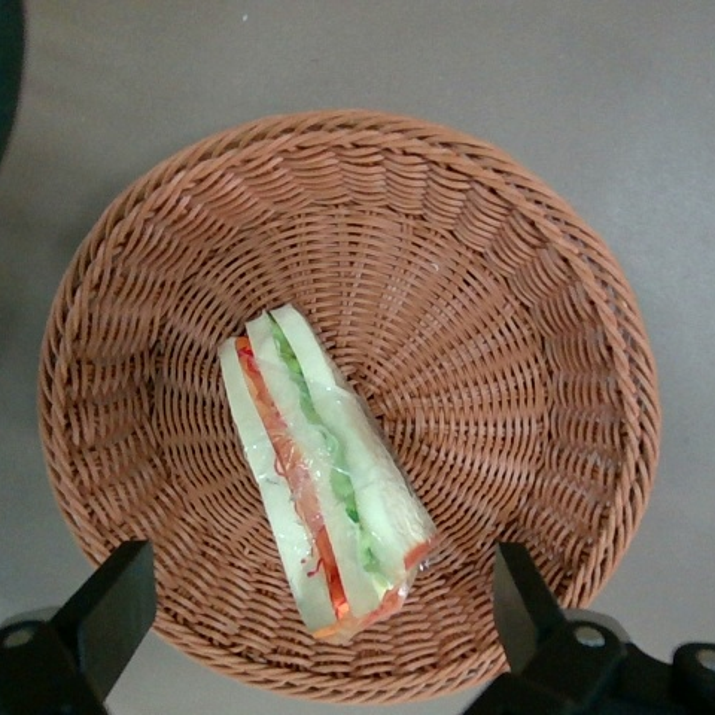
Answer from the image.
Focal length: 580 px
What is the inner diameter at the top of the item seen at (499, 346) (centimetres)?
27

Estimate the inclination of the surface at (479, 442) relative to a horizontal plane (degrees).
7

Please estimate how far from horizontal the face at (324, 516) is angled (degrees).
45

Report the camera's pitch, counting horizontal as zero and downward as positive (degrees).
77

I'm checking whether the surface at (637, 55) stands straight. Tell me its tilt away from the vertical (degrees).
90

